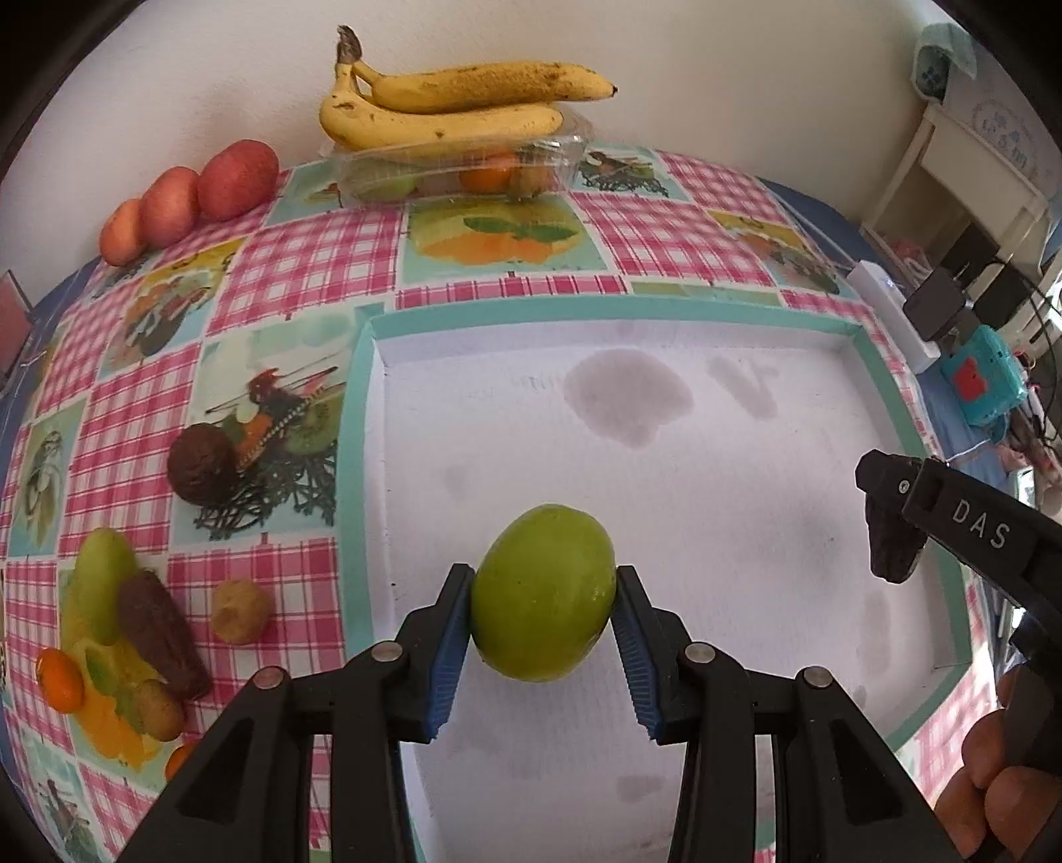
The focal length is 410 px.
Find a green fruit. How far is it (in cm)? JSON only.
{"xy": [543, 588], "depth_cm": 9.4}
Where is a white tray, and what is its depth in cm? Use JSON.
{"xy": [735, 504], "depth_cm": 15.9}
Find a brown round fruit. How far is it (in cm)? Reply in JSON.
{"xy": [241, 609], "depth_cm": 10.6}
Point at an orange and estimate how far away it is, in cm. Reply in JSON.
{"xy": [492, 175], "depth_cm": 22.4}
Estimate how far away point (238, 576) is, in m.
0.127
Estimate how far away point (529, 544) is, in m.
0.101
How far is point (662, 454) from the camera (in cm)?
16.5
